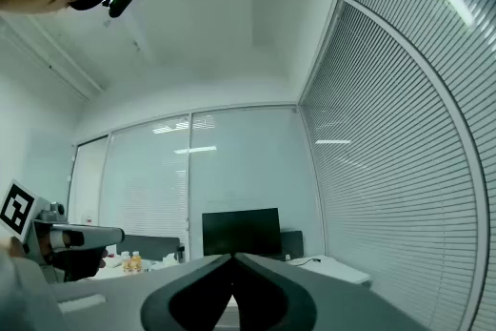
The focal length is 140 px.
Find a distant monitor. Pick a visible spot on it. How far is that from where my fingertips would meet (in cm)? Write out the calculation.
Where the fingertips would meet: pixel (228, 254), depth ≈ 10.7 cm
Distant monitor: pixel (241, 232), depth ≈ 117.7 cm
Forward = object depth − fingertip depth = 117.7 − 10.7 = 107.0 cm
Right of the fingertips ≈ 3.9 cm
Down from the fingertips ≈ 33.2 cm
Distance = √(forward² + right² + down²) = √(107.0² + 3.9² + 33.2²) = 112.1 cm
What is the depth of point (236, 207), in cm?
138.5
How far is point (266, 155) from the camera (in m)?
1.469
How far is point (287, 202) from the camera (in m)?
1.355
